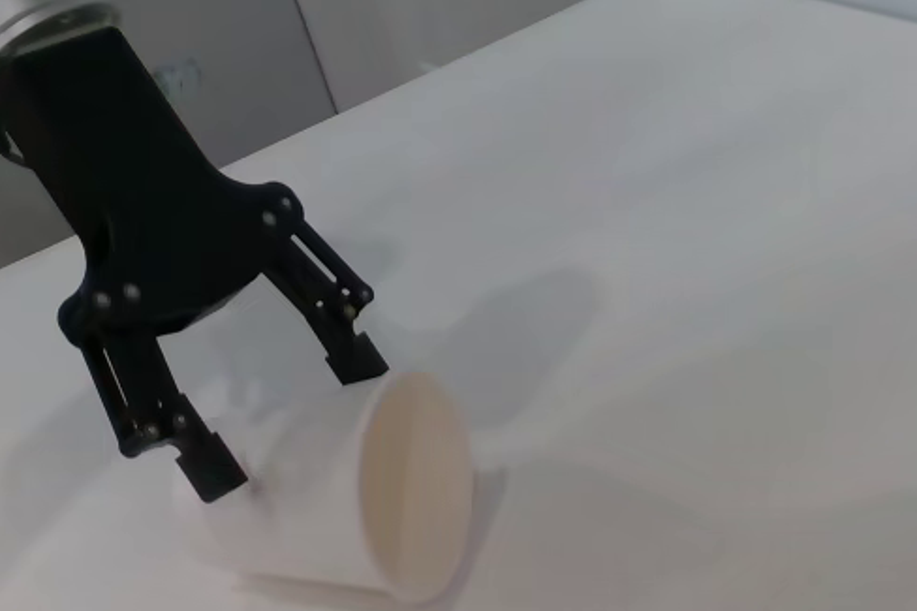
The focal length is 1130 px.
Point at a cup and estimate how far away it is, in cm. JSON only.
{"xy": [357, 497], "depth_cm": 33.8}
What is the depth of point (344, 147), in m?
0.698
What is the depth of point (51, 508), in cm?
47.3
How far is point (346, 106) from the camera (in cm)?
213.0
